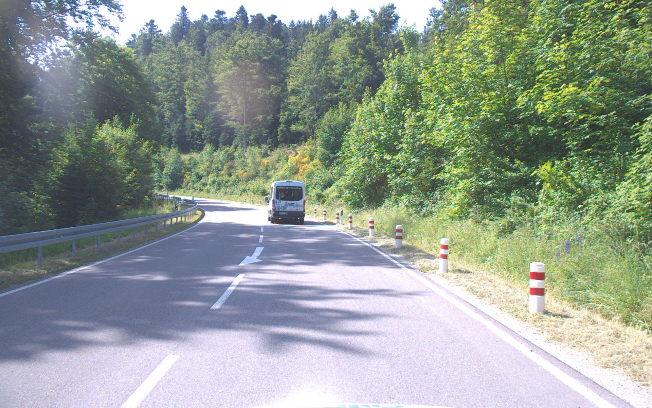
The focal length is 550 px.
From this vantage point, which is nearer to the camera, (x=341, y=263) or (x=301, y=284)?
(x=301, y=284)

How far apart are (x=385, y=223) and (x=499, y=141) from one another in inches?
396

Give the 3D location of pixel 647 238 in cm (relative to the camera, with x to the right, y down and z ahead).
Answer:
(577, 66, 1001)

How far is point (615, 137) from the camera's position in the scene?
13388 mm

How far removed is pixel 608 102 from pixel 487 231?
4643mm

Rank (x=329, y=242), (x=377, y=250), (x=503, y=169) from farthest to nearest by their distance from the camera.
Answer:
1. (x=329, y=242)
2. (x=503, y=169)
3. (x=377, y=250)

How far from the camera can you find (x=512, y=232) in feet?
50.4

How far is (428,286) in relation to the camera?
1020cm

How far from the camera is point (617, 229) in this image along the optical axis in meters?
10.4

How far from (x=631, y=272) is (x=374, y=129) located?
2481 centimetres

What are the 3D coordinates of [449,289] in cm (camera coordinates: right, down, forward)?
(212, 152, 990)

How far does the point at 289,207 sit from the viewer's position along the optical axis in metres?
31.6

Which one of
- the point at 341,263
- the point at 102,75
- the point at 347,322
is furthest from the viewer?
the point at 102,75

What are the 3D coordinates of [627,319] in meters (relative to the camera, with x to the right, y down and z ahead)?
(4.15, 1.59, 7.70)

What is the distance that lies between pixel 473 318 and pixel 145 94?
63471mm

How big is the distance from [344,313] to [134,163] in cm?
4151

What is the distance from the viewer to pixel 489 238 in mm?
15689

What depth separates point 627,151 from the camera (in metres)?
15.1

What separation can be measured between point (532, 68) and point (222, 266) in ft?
38.2

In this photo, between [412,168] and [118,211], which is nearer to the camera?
[412,168]

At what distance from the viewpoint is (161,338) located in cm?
608

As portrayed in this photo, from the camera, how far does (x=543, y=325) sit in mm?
6858

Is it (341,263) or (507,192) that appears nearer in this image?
(341,263)
